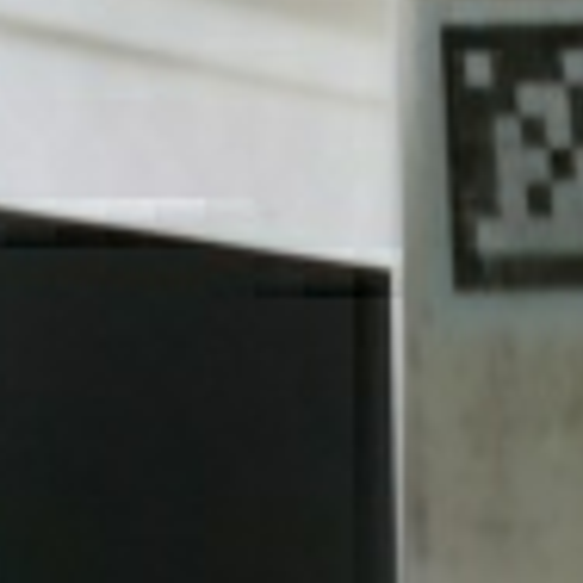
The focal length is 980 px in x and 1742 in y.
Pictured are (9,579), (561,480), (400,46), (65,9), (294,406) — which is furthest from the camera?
(9,579)

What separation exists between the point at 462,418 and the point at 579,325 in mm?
12

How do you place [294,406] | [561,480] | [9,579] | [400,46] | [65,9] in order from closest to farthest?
[561,480]
[400,46]
[65,9]
[294,406]
[9,579]

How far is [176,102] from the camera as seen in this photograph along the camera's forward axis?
14.7 centimetres

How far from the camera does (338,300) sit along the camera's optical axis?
20.8 cm

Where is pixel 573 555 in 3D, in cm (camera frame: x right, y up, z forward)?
(2.2, -1.2, 7.4)

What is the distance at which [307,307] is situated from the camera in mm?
209

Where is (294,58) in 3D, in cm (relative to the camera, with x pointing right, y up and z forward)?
(0.0, 1.9, 14.2)

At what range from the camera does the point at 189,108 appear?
147mm

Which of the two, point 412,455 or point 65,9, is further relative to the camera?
point 65,9

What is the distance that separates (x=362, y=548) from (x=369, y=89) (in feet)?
0.389

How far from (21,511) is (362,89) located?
0.438 feet

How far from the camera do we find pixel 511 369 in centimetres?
8.1

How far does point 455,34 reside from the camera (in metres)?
0.095

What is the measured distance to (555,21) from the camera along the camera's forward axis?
9.5cm

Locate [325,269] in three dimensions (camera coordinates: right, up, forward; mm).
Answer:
(7, 3, 204)

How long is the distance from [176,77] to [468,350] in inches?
2.88

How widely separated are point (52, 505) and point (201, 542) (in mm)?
35

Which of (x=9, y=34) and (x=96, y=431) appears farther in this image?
(x=96, y=431)

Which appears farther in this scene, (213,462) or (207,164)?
(213,462)

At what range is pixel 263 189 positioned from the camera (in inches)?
6.05

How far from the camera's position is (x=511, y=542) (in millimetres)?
75

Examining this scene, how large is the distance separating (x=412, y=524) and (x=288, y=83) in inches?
2.90
